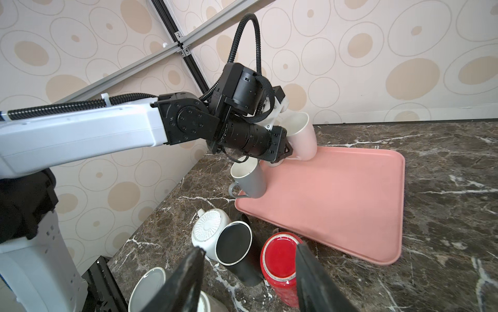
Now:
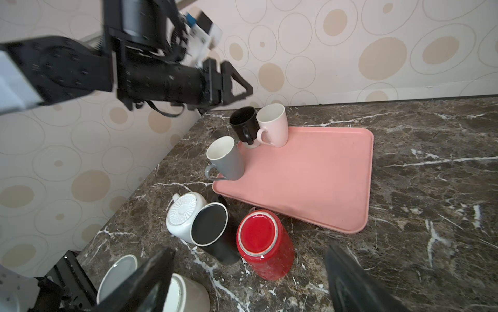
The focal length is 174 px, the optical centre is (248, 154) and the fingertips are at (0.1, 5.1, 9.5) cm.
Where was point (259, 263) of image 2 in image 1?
[283, 289]
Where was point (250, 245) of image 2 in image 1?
[275, 269]
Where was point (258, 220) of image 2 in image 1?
[282, 243]
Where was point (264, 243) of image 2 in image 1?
[289, 268]
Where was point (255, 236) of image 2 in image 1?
[279, 260]
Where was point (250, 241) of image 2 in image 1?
[274, 264]
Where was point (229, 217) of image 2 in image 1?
[253, 237]
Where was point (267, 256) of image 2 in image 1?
[292, 282]
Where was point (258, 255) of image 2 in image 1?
[283, 280]
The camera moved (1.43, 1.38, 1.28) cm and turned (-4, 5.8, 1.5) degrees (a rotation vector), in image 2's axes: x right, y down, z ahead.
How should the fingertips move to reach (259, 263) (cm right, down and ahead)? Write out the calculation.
Match in image 1: (283, 289)
Lens distortion: small
With the camera's turn undone = (283, 289) rotated by (4, -5.8, -1.5) degrees = (267, 268)
Disparity in x = 267 - 259 = 8 px, too small to triangulate
Depth ~ 26.3 cm
Right of the camera ~ 1.7 cm
Down from the camera ~ 15.3 cm
From the fingertips = (right, down, depth) - fingertips = (1.7, 15.3, 26.3) - (0.1, 5.1, 9.5) = (1.6, 10.2, 16.8) cm
Is that point where the fingertips would close? no
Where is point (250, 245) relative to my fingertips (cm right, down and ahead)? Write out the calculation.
Match in image 1: (275, 269)
Lens distortion: small
With the camera's turn undone = (275, 269) rotated by (4, -5.8, -1.5) degrees = (259, 251)
Disparity in x = 259 - 250 = 9 px, too small to triangulate
Depth ~ 27.9 cm
Right of the camera ~ 0.5 cm
Down from the camera ~ 13.6 cm
From the fingertips = (right, down, depth) - fingertips = (0.5, 13.6, 27.9) - (0.1, 5.1, 9.5) = (0.4, 8.5, 18.4) cm
Is that point where the fingertips would close? no
